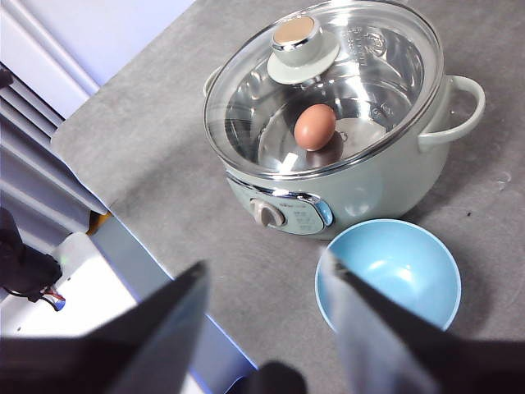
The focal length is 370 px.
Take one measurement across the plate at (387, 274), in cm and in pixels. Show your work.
True size ≈ 12.0 cm
Edge pixels: (316, 273), (458, 274)
Size in pixels = sqrt((458 - 316)^2 + (274 - 273)^2) = 142 px
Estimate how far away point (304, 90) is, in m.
0.468
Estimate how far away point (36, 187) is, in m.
1.538
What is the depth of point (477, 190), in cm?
39.2
